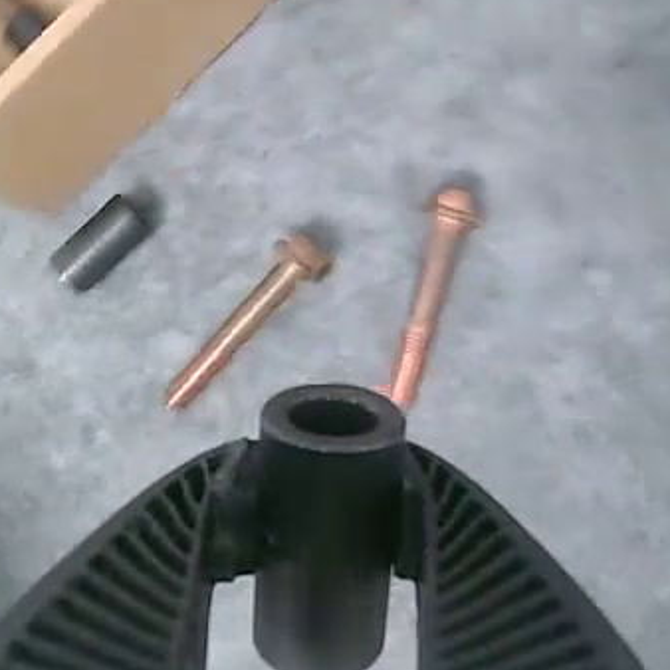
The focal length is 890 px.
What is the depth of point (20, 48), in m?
0.323
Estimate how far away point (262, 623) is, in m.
0.128
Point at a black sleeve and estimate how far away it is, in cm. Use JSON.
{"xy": [326, 558], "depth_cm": 11.9}
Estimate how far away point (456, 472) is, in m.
0.123
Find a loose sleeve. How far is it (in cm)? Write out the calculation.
Pixel: (102, 242)
Edge pixels: (62, 280), (143, 204)
Size in the image = √((143 - 62)² + (280 - 204)²) = 111 px
True size ≈ 3.9 cm
Distance = focal length × true size / size in the image = 890 × 3.9 / 111 = 31.3 cm
